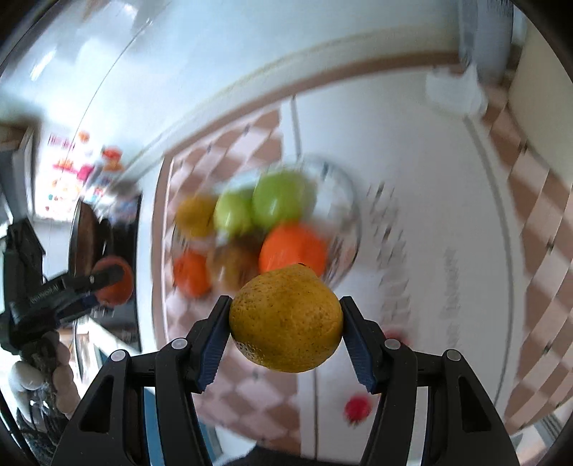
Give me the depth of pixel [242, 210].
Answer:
Around 9.0 inches
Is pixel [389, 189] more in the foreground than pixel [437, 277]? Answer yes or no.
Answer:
No
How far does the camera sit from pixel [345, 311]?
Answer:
Around 3.8 inches
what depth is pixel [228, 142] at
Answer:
Around 13.0 inches
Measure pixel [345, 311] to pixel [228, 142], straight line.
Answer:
Around 13.0 inches
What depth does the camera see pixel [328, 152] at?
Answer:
Around 9.7 inches
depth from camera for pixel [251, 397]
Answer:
Around 9.7 inches
